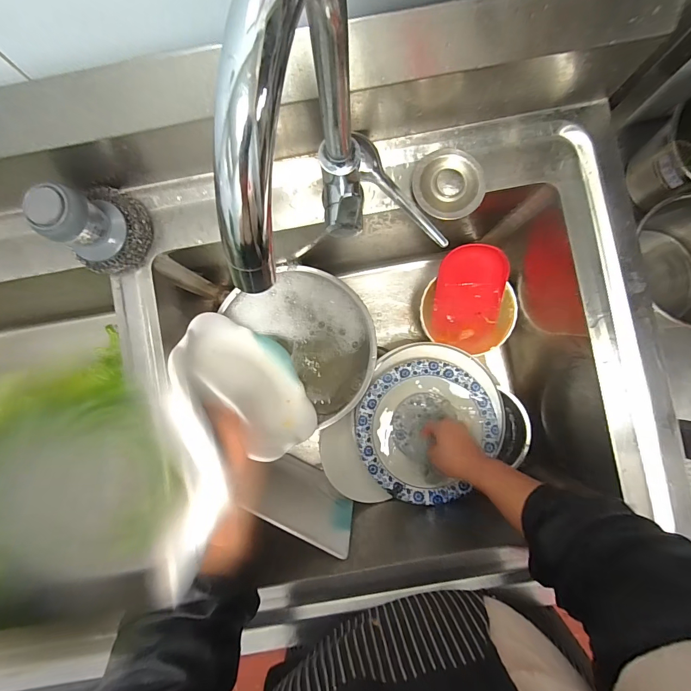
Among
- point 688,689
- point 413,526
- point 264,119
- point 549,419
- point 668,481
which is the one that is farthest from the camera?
point 549,419

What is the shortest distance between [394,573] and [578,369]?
379 millimetres

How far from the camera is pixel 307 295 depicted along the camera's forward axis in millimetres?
592

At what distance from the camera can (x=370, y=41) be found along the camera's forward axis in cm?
32.0

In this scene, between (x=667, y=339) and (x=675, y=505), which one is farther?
(x=667, y=339)

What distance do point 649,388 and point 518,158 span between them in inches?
12.05

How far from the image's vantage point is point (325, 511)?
0.537m

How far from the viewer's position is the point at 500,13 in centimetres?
31.5

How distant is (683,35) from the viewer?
1.176ft

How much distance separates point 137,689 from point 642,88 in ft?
2.506

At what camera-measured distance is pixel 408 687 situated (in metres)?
0.218

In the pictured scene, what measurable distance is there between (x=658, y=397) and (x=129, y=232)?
62.8 centimetres

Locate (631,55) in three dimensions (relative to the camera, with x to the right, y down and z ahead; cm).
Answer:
(28.7, -29.1, 36.6)

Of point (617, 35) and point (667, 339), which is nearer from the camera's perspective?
point (617, 35)

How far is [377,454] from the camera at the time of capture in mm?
562

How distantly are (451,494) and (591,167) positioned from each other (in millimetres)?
474

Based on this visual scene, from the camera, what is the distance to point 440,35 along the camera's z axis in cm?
32.2

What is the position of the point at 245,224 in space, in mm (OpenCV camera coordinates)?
(-43, -52, 156)

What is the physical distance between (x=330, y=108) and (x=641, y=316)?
1.323 ft

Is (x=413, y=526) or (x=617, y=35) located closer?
(x=617, y=35)

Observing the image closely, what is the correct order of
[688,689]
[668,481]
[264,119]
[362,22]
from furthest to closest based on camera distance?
1. [668,481]
2. [362,22]
3. [688,689]
4. [264,119]

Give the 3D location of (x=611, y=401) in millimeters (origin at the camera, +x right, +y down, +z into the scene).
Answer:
(304, 64, 417)

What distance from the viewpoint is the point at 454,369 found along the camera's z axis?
57.7 centimetres
